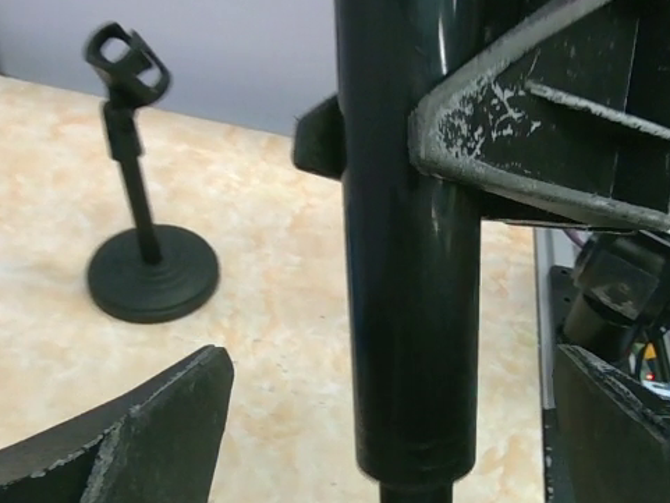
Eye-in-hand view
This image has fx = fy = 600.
Is the black stand near column 153, row 265 to the gripper's left or to its right?
Answer:
Left.
What forward distance along the tool axis separates the fingertips from the black stand near column 153, row 265 (m)? Roughly is fine.
Answer:
0.27 m.
